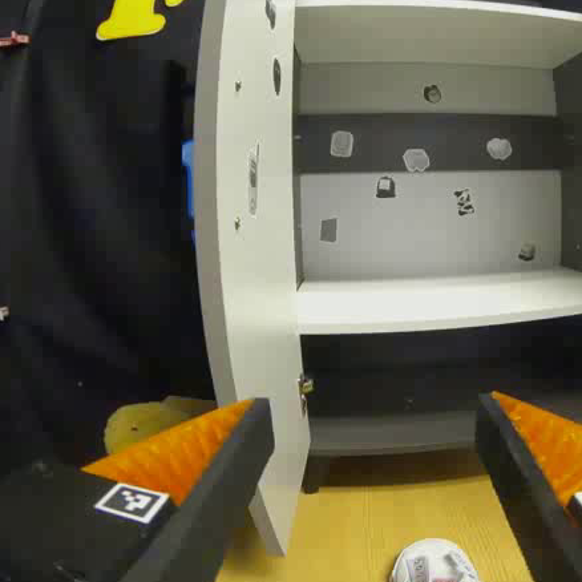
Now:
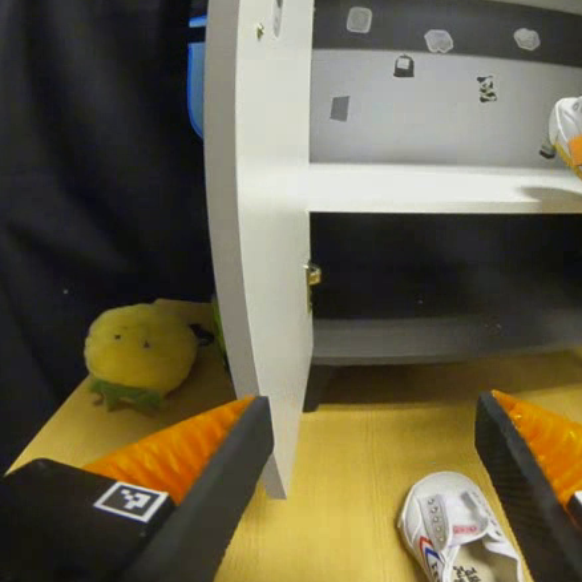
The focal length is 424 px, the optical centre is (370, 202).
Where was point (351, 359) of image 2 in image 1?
[346, 450]
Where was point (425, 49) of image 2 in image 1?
[404, 169]
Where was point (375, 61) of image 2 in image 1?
[358, 184]
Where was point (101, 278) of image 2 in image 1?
[115, 378]
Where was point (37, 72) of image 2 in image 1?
[47, 178]
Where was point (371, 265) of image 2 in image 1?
[361, 374]
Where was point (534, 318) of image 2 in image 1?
hidden
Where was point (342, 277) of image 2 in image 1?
[333, 385]
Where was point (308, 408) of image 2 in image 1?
[307, 489]
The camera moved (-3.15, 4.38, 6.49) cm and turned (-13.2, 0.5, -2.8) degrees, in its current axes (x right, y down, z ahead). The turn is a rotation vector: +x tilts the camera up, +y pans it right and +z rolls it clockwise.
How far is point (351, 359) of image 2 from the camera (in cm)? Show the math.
Match in image 1: (346, 450)
Lens distortion: too large to triangulate
Depth ≈ 44.1 cm
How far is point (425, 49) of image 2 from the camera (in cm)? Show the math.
Match in image 1: (404, 169)
Lens distortion: too large to triangulate
Depth ≈ 66.3 cm
